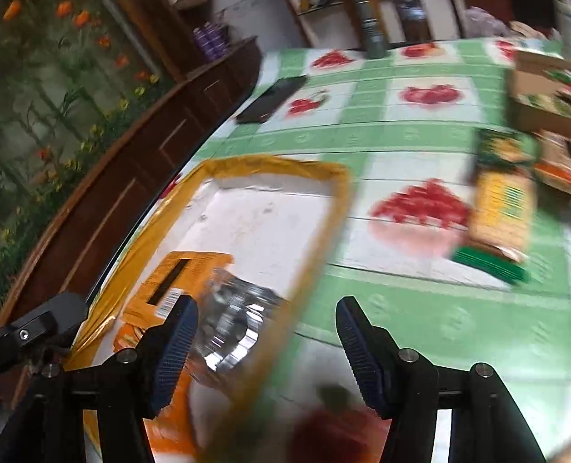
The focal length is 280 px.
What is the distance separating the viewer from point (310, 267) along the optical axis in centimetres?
17.9

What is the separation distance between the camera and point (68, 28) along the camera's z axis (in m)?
0.671

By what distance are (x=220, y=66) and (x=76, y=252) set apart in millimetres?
1137

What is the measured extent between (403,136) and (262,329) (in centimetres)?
24.5

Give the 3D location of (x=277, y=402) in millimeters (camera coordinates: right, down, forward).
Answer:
(-3, 114, 161)

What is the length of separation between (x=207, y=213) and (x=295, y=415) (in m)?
0.240

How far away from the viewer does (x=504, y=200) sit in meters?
0.162

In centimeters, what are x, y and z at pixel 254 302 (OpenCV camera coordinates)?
(-2.2, 5.0, 19.2)

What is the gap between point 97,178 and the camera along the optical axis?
86.6cm

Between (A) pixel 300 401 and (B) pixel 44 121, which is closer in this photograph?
(A) pixel 300 401

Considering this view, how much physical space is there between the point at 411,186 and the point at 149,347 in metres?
0.234

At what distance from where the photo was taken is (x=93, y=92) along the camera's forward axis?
87.7 centimetres

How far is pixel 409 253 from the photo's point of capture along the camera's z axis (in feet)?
0.638

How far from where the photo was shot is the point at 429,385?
0.058m

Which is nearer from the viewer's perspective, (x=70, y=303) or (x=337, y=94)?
(x=70, y=303)

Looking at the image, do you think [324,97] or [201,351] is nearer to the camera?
[201,351]

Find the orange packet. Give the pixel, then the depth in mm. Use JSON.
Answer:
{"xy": [172, 279], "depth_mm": 232}

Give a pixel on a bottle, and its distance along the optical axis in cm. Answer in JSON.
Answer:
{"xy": [372, 25], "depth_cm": 40.7}

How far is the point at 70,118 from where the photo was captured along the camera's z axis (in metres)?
0.800

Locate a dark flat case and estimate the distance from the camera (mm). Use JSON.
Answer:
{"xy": [272, 98], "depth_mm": 474}

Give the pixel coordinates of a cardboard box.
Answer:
[553, 107]
